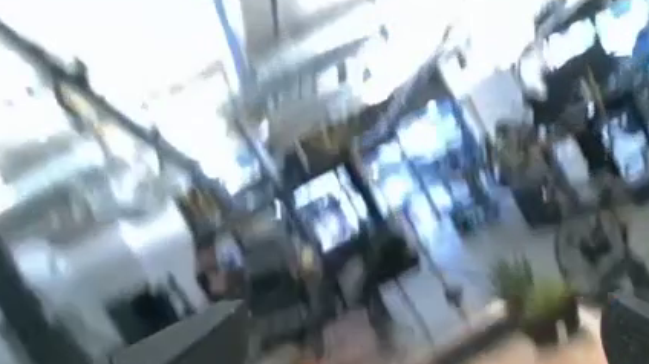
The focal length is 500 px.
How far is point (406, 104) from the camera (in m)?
4.86
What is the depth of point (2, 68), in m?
3.33
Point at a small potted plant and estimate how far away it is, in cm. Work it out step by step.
Location: (551, 303)
Edge pixels: (550, 280), (550, 343)
Apparent size = 343 - 280 = 63 px
Physical size ~ 8.8 cm
Distance = focal length * physical size / apparent size = 500 * 8.8 / 63 = 69.8 cm
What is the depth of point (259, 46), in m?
4.16
